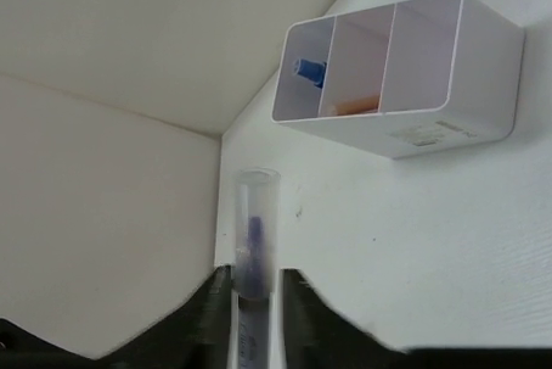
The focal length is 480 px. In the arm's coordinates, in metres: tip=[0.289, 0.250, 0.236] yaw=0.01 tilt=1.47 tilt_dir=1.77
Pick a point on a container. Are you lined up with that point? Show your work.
Container: pixel (455, 93)
Where the gripper would land, going straight down: (256, 279)
Error right in the image ≈ -0.034 m (measured in the arm's xy plane; from this camera angle, the point appears right of the landing spot)
Error up in the image ≈ 0.179 m
Image right, in the arm's axes = (cos(yaw), sin(yaw)) = (cos(0.01), sin(0.01)) = (1.000, 0.010)
Image up, in the arm's axes = (-sin(yaw), cos(yaw)) = (-0.010, 1.000)
Move = error right · image right + error up · image up = -0.034 · (1.000, 0.010) + 0.179 · (-0.010, 1.000) = (-0.036, 0.179) m
Target = tip + move = (0.289, 0.250) + (-0.036, 0.179) = (0.253, 0.429) m
Distance to move = √((-0.036)² + 0.179²) = 0.183 m
Lined up (within 0.02 m)? 0.183 ≥ 0.02, so no
